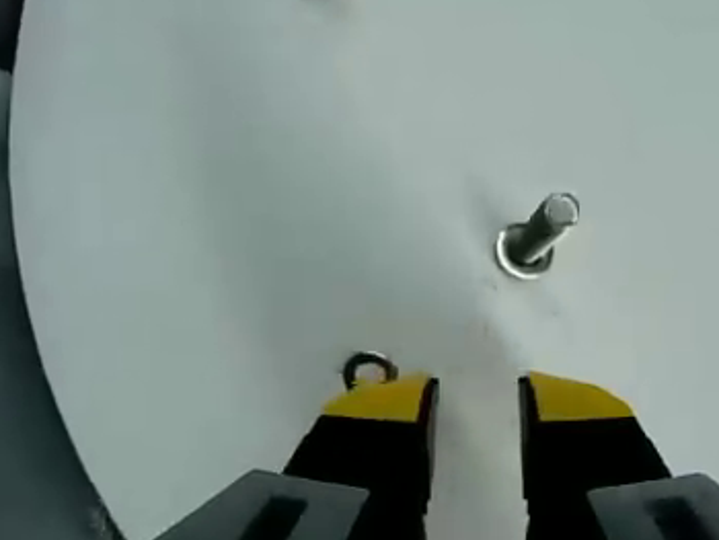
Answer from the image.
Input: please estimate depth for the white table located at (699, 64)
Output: 0.139 m
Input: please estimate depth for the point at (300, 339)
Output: 0.159 m
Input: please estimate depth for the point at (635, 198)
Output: 0.140 m
